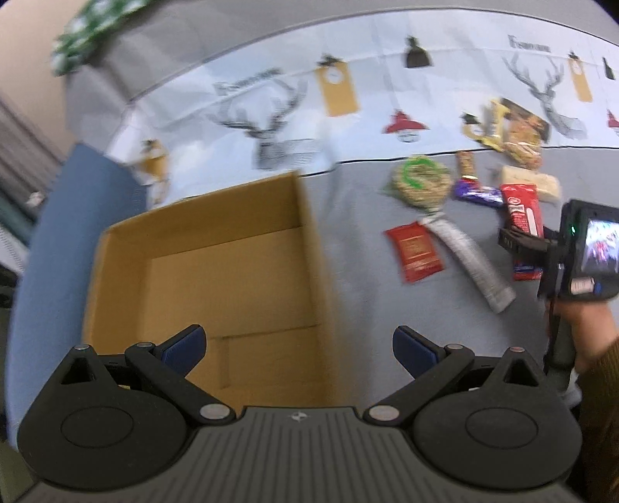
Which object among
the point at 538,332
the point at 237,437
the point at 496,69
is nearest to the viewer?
the point at 237,437

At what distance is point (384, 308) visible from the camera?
1.092 feet

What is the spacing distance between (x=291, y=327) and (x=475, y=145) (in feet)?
1.350

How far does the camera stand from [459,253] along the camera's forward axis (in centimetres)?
33.4

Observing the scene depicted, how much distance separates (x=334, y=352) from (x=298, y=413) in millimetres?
153

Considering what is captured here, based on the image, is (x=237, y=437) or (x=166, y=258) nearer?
(x=237, y=437)

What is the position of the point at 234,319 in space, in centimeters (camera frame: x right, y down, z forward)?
(-8.3, 7.6, 34.5)

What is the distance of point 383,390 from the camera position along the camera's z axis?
0.291 meters

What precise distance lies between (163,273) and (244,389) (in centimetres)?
21.2

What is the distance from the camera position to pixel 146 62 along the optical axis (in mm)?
391

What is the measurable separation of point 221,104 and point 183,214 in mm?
288

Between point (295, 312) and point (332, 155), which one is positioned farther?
point (332, 155)

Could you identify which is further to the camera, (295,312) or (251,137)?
(251,137)

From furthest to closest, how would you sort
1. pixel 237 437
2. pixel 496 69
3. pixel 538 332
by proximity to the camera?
1. pixel 496 69
2. pixel 538 332
3. pixel 237 437

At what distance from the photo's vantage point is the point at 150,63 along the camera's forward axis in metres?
0.395

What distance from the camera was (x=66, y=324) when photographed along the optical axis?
0.932 feet

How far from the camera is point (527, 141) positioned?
13.39 inches

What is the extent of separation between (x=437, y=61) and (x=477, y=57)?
92mm

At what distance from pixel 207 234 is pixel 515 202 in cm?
42.2

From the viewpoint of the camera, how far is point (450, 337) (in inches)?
11.66

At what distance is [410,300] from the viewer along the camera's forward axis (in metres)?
0.329

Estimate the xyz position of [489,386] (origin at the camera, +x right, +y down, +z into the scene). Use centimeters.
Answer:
(5.2, 3.6, 6.1)

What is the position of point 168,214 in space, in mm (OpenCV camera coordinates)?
(-164, -53, 326)
